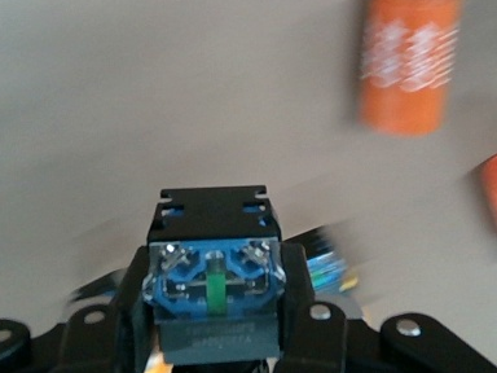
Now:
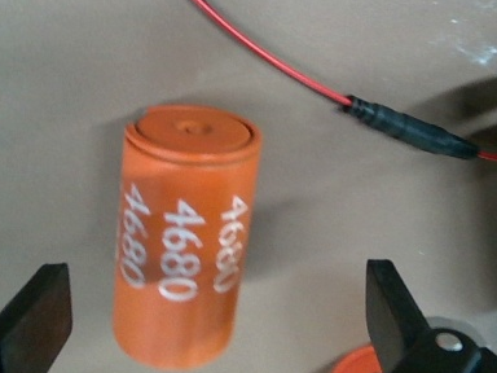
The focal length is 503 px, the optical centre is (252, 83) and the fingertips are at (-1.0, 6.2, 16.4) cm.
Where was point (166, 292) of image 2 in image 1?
[403, 87]
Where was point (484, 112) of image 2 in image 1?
out of view
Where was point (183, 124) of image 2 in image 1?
out of view
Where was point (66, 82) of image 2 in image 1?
out of view
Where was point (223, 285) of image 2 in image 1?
[434, 84]
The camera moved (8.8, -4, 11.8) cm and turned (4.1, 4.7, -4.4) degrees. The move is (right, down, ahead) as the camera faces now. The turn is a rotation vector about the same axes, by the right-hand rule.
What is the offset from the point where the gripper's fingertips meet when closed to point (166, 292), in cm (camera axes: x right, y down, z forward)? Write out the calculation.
Same point in image 1: (403, 87)
Lens distortion: small
Corrected for the turn = (403, 87) rotated by (-4.1, -4.7, 4.4) degrees = (357, 132)
Disparity in x = 357 − 166 = 191 px
Pixels from centre = 357 − 252 = 105 px
Depth = (focal length × move right − pixels from centre × move ahead) / disparity = (503 × 8.8 − 105 × 11.8) / 191 = (4426.4 − 1239) / 191 = 3187.4 / 191 = 16.7 cm
Right of the camera = (x − centre x) × depth / focal length = (166 − 252) × 16.7 / 503 = -2.9 cm
Down from the camera = (y − centre y) × depth / focal length = (292 − 83) × 16.7 / 503 = 6.9 cm
Offset = (right, down, depth) − fingertips = (-2.9, 6.9, 16.7) − (-1.0, 6.2, 16.4) = (-1.9, 0.7, 0.3) cm
Between the fingers? yes
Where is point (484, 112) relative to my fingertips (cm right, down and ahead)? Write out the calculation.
Same point in image 1: out of view, so can't triangulate
Depth ≈ 20.5 cm
Right of the camera = (x − centre x) × depth / focal length = (484 − 252) × 20.5 / 503 = 9.5 cm
Down from the camera = (y − centre y) × depth / focal length = (112 − 83) × 20.5 / 503 = 1.2 cm
Offset = (right, down, depth) − fingertips = (9.5, 1.2, 20.5) − (-1.0, 6.2, 16.4) = (10.5, -5.0, 4.1) cm
Between the fingers? no
